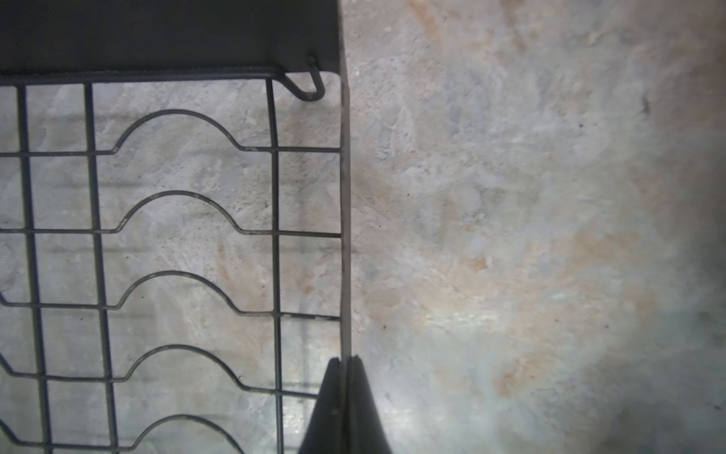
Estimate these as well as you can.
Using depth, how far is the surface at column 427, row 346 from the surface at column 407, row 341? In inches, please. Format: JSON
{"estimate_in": 0.4}
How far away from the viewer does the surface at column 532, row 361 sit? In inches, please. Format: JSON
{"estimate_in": 5.3}
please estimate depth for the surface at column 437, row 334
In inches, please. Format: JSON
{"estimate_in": 5.4}
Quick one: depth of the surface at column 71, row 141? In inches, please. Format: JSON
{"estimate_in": 5.6}
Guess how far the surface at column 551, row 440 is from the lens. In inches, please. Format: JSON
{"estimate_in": 5.4}
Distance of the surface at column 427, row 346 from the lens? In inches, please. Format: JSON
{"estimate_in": 5.5}
